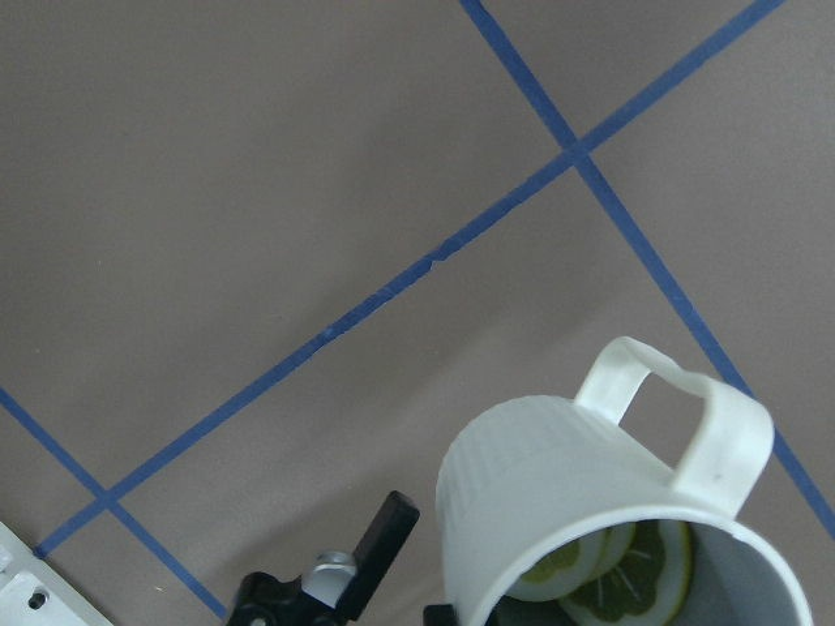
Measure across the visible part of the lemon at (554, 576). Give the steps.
Actual span ≈ 3.3 cm
Edge pixels: (524, 599), (603, 540)
Apparent span = √((603 - 524)² + (599 - 540)²) = 99 px
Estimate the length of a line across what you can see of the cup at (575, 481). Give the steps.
Actual span ≈ 9.2 cm
Edge pixels: (439, 481), (754, 481)
Apparent span = 754 - 439 = 315 px
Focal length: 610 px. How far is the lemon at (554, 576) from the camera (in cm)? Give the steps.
Depth = focal length · actual span / apparent span = 610 · 3.3 / 99 = 20.3 cm
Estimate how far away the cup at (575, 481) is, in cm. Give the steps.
Depth = focal length · actual span / apparent span = 610 · 9.2 / 315 = 17.8 cm
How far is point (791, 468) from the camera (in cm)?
39.3
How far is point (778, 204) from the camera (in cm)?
34.8
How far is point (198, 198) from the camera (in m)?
0.365
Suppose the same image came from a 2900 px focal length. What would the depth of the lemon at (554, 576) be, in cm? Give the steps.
Depth = focal length · actual span / apparent span = 2900 · 3.3 / 99 = 96.7 cm
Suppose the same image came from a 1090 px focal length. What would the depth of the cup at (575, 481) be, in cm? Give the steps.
Depth = focal length · actual span / apparent span = 1090 · 9.2 / 315 = 31.8 cm
